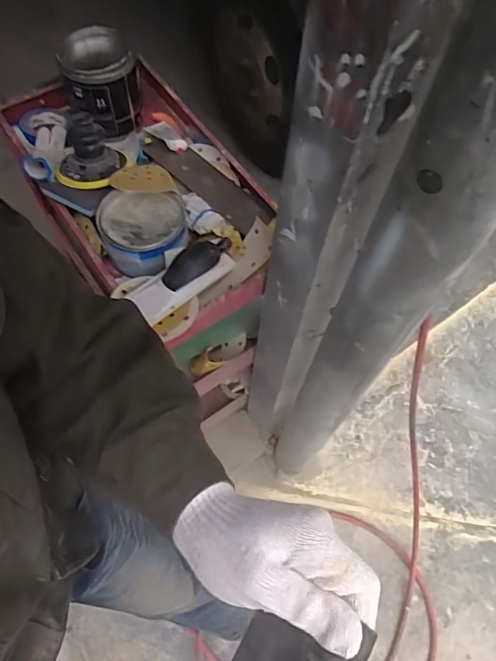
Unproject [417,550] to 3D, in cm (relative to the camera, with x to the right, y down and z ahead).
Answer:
(46.9, 61.1, 135.9)

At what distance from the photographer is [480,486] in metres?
1.470

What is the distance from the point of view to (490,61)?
1.018 feet

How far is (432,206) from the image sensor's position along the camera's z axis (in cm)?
41.9

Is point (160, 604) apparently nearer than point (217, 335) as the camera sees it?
Yes

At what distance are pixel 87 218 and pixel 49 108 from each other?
0.328 meters

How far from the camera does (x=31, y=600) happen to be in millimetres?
365

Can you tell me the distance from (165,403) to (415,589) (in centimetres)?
127.2

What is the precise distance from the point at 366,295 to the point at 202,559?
1.256ft

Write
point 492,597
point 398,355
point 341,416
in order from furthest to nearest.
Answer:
point 398,355
point 492,597
point 341,416

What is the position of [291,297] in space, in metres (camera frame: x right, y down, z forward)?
(0.070, -0.053, 0.782)

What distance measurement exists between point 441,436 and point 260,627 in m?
1.400

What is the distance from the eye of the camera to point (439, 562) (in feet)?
4.478

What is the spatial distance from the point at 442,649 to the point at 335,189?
128.8cm

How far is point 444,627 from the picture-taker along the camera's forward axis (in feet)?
4.240

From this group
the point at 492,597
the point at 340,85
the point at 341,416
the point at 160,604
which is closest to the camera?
the point at 340,85

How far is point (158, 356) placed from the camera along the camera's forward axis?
420mm

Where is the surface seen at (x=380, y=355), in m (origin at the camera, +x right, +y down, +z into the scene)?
(0.181, 0.034, 0.670)

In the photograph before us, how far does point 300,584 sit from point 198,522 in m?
0.071

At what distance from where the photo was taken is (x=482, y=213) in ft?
1.358

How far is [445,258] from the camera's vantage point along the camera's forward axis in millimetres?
472

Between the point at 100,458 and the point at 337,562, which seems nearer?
the point at 337,562

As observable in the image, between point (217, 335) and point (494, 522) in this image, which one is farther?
point (494, 522)
